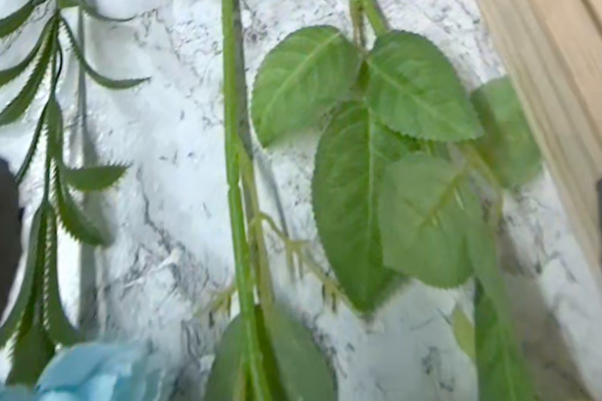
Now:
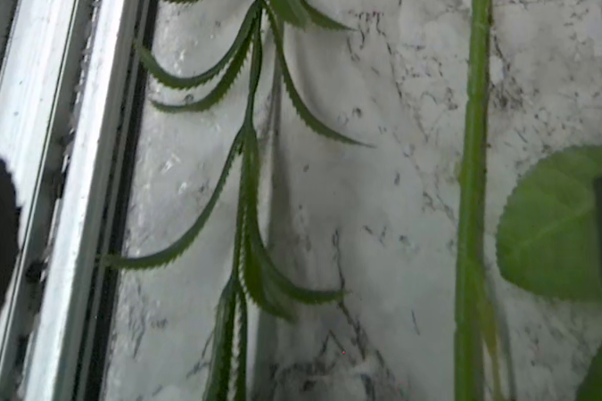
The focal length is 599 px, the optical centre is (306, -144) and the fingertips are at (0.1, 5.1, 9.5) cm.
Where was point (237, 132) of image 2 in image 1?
[42, 114]
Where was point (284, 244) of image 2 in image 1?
[97, 192]
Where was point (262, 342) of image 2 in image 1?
[84, 271]
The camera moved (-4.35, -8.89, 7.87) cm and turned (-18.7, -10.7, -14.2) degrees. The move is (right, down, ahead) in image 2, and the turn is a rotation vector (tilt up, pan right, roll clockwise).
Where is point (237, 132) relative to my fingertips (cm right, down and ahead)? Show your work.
In image 1: (42, 114)
Lens distortion: small
Without the rotation = (42, 114) rotated by (18.7, 10.7, 14.2) degrees = (153, -153)
Disparity in y = -153 − 132 = -285 px
Pixels from centre = -153 − (-144) = -9 px
Depth = (focal length × move down − pixels from centre × move ahead) / disparity = (599 × (-8.89) − (-9) × 7.87) / (-285) = (-5325.11 − (-70.83)) / (-285) = -5254.28 / (-285) = 18.4 cm
Right of the camera ≈ -2.1 cm
Down from the camera ≈ 8.0 cm
Offset = (right, down, depth) − fingertips = (-2.1, 8.0, 18.4) − (0.1, 5.1, 9.5) = (-2.2, 2.9, 8.9) cm
Between the fingers? no
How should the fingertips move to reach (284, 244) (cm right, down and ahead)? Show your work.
In image 1: (97, 192)
Lens distortion: small
Without the rotation = (97, 192) rotated by (18.7, 10.7, 14.2) degrees = (188, -78)
Disparity in y = -78 − 244 = -322 px
Pixels from centre = -78 − (-144) = 66 px
Depth = (focal length × move down − pixels from centre × move ahead) / disparity = (599 × (-8.89) − 66 × 7.87) / (-322) = (-5325.11 − 519.42) / (-322) = -5844.53 / (-322) = 18.2 cm
Right of the camera ≈ -0.6 cm
Down from the camera ≈ 11.0 cm
Offset = (right, down, depth) − fingertips = (-0.6, 11.0, 18.2) − (0.1, 5.1, 9.5) = (-0.7, 5.9, 8.7) cm
Between the fingers? no
